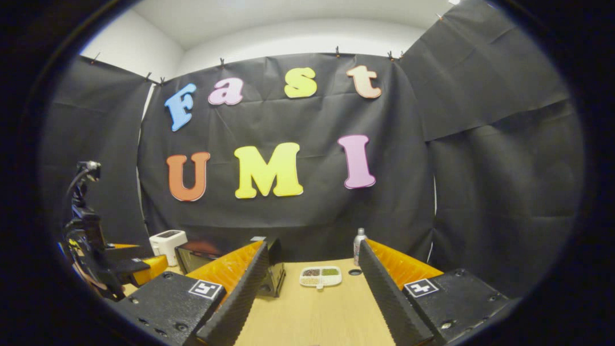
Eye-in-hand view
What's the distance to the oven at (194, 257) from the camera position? 46.2 centimeters
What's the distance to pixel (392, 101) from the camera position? 94.0 centimeters
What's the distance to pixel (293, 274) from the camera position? 66.0 centimeters
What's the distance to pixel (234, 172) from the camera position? 90.6 centimeters
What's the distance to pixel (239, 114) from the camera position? 94.3 centimeters
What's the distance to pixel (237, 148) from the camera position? 92.2 centimeters
